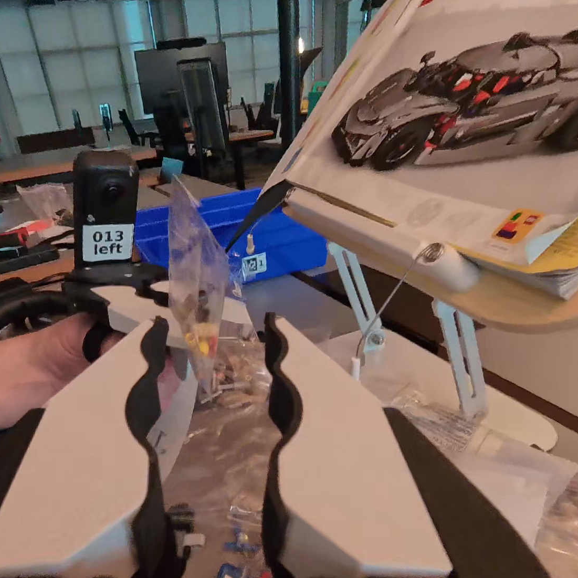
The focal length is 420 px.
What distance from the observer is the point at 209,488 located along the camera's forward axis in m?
0.30

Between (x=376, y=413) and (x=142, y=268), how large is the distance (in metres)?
0.27

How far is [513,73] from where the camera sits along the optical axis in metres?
0.29

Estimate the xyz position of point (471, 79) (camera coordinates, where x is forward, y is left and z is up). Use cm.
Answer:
(30.7, -10.5, 12.1)

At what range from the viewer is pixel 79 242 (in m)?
0.31

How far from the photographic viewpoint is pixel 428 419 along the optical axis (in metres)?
0.34

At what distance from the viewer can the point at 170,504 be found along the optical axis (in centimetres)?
28.5

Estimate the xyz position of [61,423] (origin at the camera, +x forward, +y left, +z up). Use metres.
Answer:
(0.077, 0.047, -0.028)

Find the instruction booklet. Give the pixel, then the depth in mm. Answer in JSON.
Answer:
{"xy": [519, 91], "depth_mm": 277}

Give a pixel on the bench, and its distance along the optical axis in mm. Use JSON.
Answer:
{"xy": [312, 293], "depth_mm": 641}

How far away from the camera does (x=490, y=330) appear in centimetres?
52.2

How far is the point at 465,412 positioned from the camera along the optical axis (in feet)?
1.12

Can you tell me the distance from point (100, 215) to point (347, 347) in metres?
0.30

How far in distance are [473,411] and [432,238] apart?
0.534ft

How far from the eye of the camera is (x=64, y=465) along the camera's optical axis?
0.07 meters
